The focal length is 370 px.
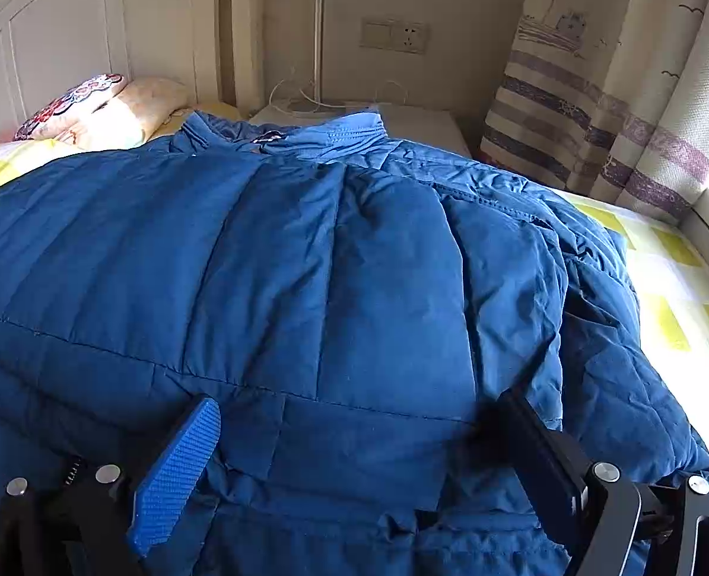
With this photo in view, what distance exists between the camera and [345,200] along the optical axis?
0.501 feet

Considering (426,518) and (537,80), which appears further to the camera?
(537,80)

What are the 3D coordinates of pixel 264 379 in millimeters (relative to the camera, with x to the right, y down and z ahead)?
(-26, 26, 101)

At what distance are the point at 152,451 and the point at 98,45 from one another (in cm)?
131.5

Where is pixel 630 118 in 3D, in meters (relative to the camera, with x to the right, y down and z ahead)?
(0.306, -0.193, 0.289)

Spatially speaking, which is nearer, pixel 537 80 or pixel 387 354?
pixel 387 354

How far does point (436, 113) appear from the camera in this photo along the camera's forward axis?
0.889 meters

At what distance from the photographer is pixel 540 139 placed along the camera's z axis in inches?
24.22

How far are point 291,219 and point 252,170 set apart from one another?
0.181ft

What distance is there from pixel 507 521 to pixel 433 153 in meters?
0.260

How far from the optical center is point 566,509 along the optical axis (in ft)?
0.197

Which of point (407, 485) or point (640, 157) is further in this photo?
point (640, 157)

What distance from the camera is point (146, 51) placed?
0.793 meters

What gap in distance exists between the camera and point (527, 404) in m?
0.092

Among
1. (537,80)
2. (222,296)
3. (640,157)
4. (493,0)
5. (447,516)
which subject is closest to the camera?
(447,516)

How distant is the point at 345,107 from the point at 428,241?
33.66 inches

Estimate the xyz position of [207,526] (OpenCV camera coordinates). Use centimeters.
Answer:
(-4.5, 7.2, 8.7)

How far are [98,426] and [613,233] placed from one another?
0.293m

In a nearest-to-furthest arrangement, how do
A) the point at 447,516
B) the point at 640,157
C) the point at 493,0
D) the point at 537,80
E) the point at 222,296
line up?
the point at 447,516
the point at 222,296
the point at 640,157
the point at 537,80
the point at 493,0

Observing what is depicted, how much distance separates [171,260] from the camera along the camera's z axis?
5.06 inches

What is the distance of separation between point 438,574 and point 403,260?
0.342 feet

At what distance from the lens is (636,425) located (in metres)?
0.099

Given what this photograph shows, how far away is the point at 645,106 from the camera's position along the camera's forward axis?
265 mm
